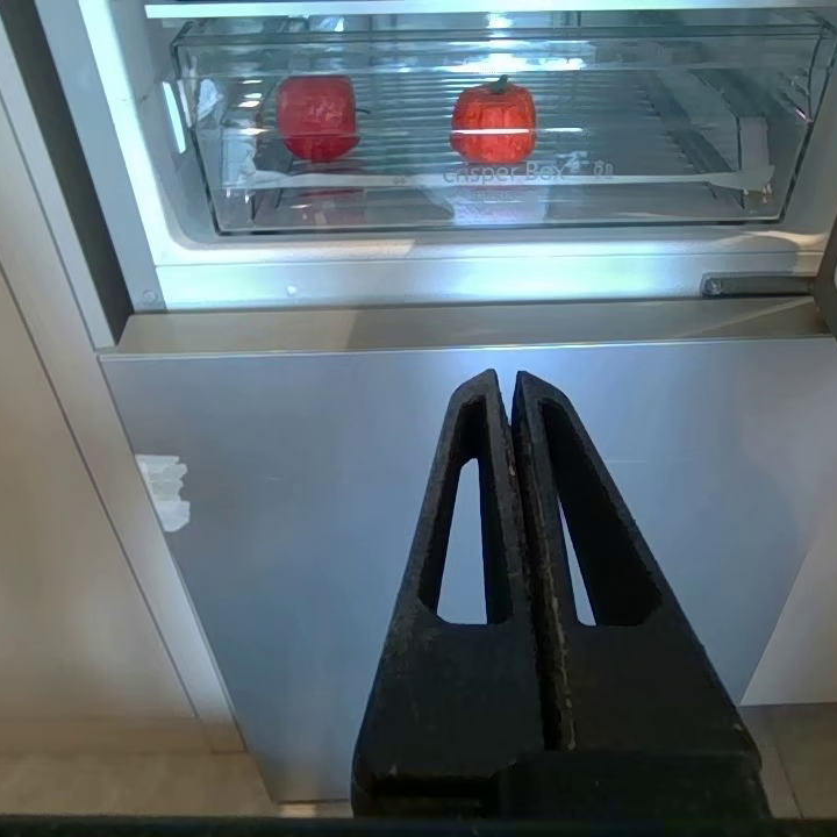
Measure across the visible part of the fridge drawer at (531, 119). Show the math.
True size: about 46.4 cm
Edges: (178, 127), (815, 113)
Size in pixels = sqrt((815 - 178)^2 + (127 - 113)^2) = 637 px
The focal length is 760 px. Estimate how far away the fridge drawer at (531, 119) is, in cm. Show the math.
Distance = focal length * true size / size in pixels = 760 * 46.4 / 637 = 55.4 cm
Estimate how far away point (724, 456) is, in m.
0.648
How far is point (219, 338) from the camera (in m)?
0.586
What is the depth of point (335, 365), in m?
0.579
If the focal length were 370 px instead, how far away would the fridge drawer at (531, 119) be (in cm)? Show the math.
Distance = focal length * true size / size in pixels = 370 * 46.4 / 637 = 27.0 cm
